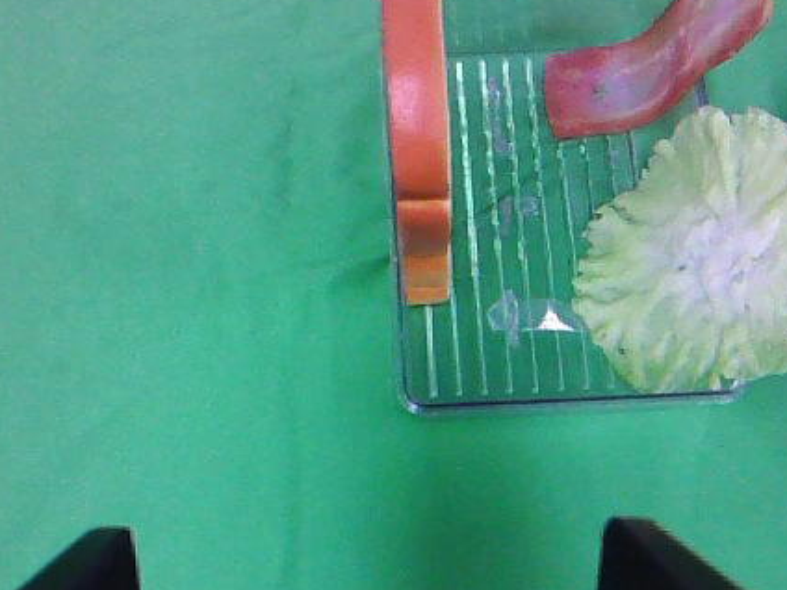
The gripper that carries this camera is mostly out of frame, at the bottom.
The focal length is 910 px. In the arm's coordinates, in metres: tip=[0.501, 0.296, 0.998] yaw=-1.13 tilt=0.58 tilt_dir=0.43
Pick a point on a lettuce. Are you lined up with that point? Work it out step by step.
Lettuce: pixel (711, 249)
Where the gripper would land: (344, 562)
Gap right in the image: about 0.143 m
Gap up in the image: about 0.123 m
Image right, in the arm's axes = (cos(yaw), sin(yaw)) = (cos(-1.13), sin(-1.13)) = (0.427, -0.904)
Image up, in the arm's axes = (-sin(yaw), cos(yaw)) = (0.904, 0.427)
Move = gap right * image right + gap up * image up = 0.143 * (0.427, -0.904) + 0.123 * (0.904, 0.427) = (0.172, -0.077) m
Goal = tip + move = (0.501, 0.296) + (0.172, -0.077) = (0.673, 0.219) m
Distance to move = sqrt(0.172^2 + (-0.077)^2) = 0.188 m
Lined up (within 0.02 m)? 0.188 >= 0.02, so no
